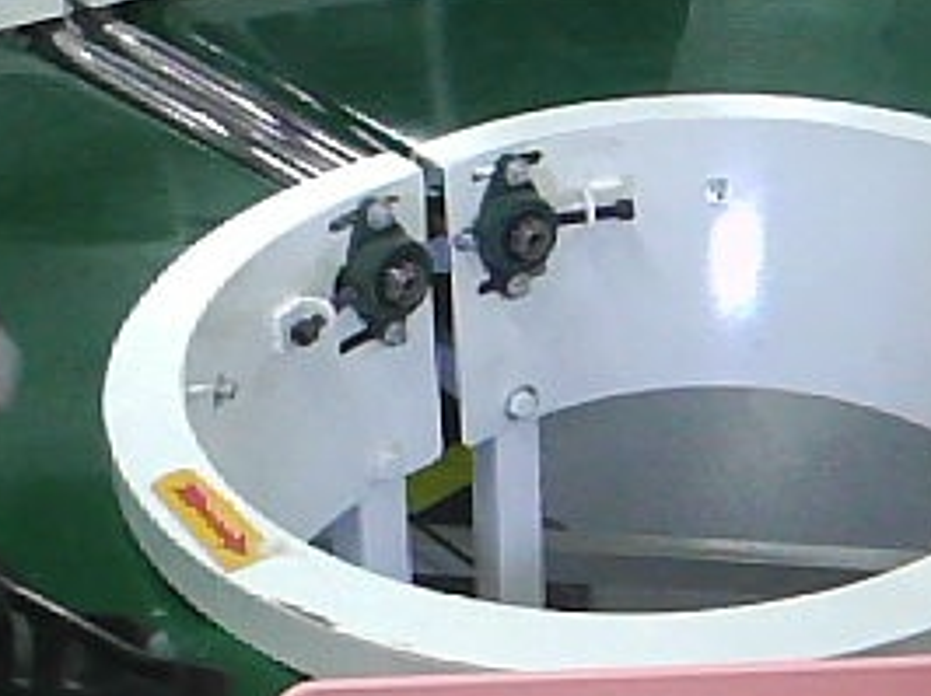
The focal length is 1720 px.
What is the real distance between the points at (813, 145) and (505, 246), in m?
0.231
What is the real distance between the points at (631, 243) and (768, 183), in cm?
11.0
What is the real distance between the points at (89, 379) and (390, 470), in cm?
26.2
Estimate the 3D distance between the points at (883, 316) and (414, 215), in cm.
35.2
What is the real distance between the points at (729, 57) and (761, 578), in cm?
61.8
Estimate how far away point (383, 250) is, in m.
1.106
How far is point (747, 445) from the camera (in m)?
2.317
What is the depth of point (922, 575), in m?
0.762
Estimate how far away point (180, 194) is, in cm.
119.7
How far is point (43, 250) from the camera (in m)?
1.138
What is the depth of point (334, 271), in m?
1.107
